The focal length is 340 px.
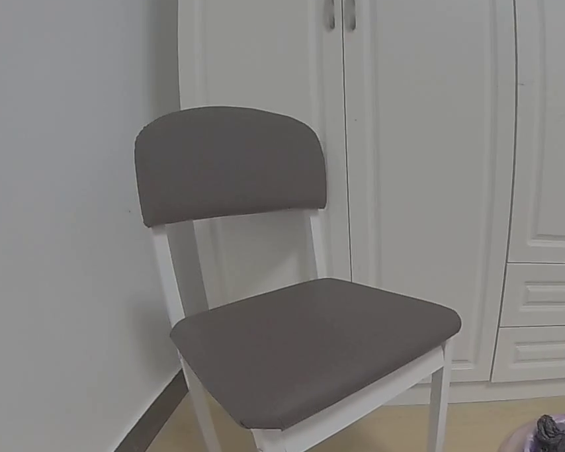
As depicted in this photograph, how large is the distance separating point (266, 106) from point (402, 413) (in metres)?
0.892

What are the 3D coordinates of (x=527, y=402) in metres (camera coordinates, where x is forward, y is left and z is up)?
(0.755, -0.729, -0.501)

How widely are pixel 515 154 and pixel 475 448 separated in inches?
29.41

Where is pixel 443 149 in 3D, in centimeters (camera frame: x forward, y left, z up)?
(75.3, -35.8, 19.4)

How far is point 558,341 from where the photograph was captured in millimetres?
721

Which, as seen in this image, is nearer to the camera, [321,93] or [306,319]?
[306,319]

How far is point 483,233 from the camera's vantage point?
751mm

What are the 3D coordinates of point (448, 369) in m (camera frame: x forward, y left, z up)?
(0.498, -0.278, -0.236)

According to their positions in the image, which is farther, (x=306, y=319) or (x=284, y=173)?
(x=284, y=173)

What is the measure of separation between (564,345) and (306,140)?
0.890 metres

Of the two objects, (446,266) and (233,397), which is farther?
(446,266)

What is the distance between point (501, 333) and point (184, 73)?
106.1 cm

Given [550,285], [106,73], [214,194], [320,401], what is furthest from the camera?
[106,73]

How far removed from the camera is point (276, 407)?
311 mm

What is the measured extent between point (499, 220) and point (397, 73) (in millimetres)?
421

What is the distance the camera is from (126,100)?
1.022 meters

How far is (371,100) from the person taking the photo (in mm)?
779

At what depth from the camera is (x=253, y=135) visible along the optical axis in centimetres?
70.2

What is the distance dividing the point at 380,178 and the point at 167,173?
1.499 ft

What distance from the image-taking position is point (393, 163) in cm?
78.6

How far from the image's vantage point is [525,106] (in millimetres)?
692

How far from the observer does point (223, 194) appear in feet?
2.182

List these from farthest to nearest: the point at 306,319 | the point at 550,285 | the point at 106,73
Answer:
the point at 106,73 → the point at 550,285 → the point at 306,319
